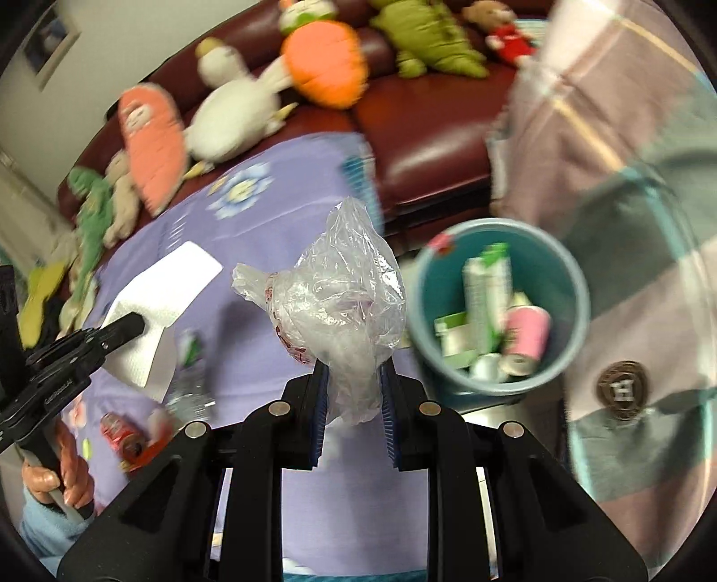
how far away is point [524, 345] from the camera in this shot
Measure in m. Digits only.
0.317

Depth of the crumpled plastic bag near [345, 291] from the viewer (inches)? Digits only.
4.6

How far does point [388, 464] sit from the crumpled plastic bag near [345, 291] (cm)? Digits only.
17.7

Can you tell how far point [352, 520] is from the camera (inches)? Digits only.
7.1

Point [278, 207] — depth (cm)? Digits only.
39.9

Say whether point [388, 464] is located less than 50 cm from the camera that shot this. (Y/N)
Y

